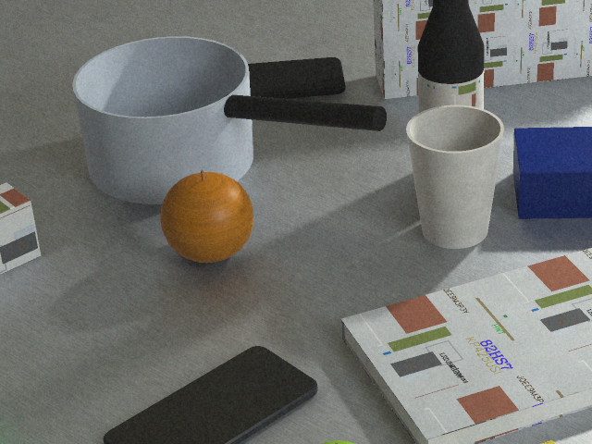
In camera coordinates, the phone near (221, 403) has a depth of 1.13m.
Judging by eye, the cup near (455, 175) is 1.24m from the camera.
The straight-line distance between the phone near (221, 403) and the cup near (455, 175) is 0.29m.
